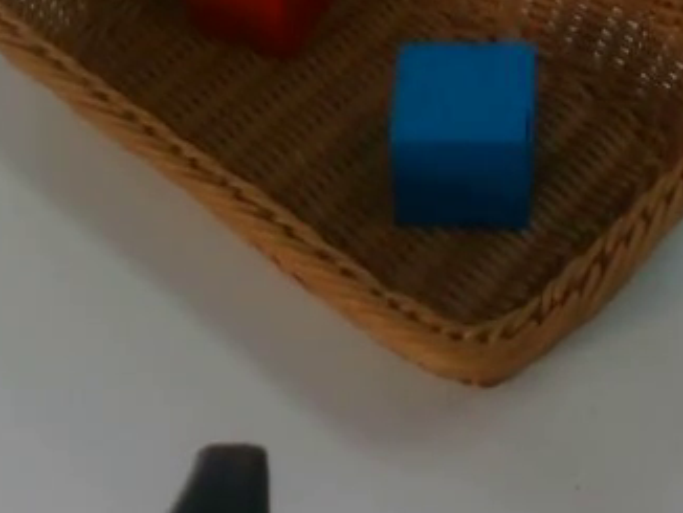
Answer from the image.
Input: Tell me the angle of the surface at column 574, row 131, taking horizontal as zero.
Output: about 1°
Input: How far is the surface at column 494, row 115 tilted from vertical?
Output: about 88°
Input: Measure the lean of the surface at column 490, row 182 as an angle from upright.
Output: about 2°
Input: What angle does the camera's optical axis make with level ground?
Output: about 53°
